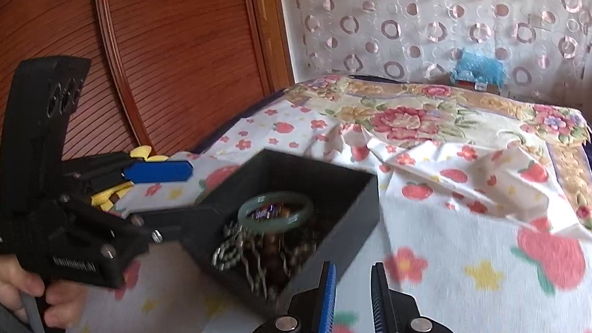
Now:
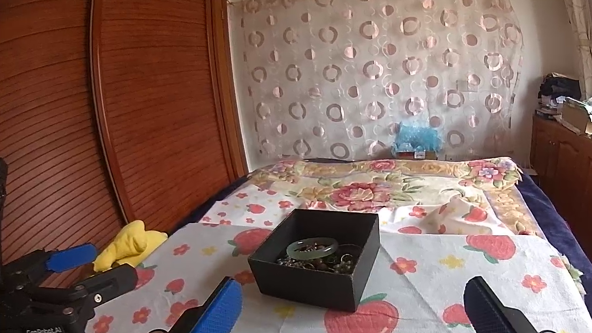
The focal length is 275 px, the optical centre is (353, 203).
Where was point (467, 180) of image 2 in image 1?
[529, 125]
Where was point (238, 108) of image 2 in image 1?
[285, 20]
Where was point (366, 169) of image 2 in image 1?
[418, 93]
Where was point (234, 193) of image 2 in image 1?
[264, 110]
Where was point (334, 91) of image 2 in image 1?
[391, 7]
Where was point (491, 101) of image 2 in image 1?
[566, 45]
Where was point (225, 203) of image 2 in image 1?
[251, 120]
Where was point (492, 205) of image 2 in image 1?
[554, 163]
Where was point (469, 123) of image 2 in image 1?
[539, 63]
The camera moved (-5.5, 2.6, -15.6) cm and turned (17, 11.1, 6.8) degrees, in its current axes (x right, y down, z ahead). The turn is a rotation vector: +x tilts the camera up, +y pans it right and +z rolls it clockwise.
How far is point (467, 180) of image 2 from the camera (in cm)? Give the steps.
Same point in image 1: (529, 125)
Lens distortion: too large to triangulate
Depth by eye ~ 125.1 cm
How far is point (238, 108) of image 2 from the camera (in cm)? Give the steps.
Same point in image 1: (285, 20)
Lens distortion: too large to triangulate
Depth by eye ~ 220.1 cm
